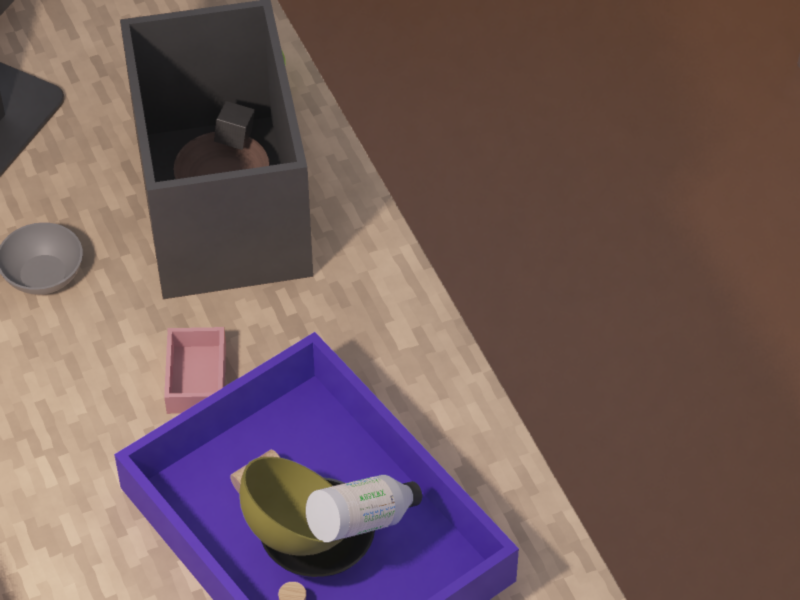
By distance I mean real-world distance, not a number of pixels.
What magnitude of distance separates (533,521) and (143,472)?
1.574 ft

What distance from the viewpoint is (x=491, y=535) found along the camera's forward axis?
2588mm

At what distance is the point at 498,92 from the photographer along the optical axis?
4118 millimetres

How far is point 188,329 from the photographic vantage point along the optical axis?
2.816 m

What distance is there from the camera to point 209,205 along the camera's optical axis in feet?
9.059

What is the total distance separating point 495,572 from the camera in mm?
2574

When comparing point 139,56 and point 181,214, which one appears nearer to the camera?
point 181,214

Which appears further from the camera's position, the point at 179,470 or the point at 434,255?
the point at 434,255

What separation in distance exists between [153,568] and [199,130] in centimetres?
70.1

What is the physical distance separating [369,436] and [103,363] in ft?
1.183

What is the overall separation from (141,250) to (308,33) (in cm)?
135.6

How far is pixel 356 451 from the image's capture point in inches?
107.93

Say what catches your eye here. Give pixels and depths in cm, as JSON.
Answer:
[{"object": "cube", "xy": [234, 125], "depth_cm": 297.8}]

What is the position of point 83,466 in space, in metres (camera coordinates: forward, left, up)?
(2.732, 0.392, -0.206)

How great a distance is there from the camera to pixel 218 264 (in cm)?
285.6

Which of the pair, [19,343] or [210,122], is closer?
[19,343]

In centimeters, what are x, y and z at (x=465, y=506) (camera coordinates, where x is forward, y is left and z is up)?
(261.0, -7.7, -24.4)

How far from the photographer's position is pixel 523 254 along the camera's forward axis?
3.882 meters
